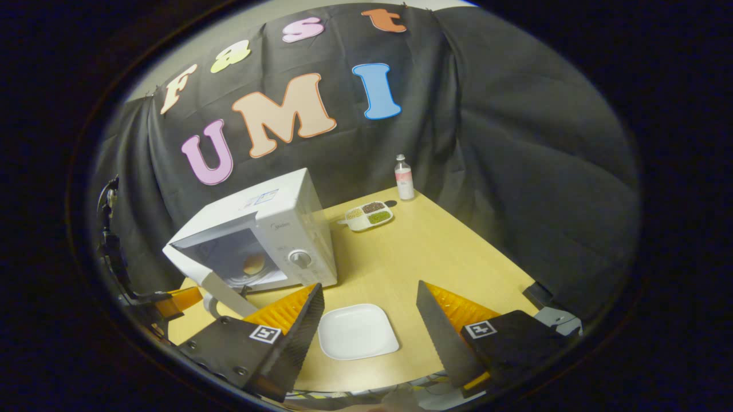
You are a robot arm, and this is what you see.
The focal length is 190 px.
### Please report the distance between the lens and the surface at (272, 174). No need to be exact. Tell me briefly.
It's about 0.65 m away.

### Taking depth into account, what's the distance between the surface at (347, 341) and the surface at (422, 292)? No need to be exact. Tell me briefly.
Somewhere around 0.25 m.

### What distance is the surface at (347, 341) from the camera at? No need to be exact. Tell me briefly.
Maybe 0.25 m.

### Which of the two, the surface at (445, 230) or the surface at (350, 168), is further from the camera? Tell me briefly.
The farther one is the surface at (350, 168).

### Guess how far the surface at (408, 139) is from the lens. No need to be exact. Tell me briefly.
0.71 m, roughly.

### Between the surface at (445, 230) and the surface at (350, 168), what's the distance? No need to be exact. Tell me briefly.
That's roughly 0.46 m.

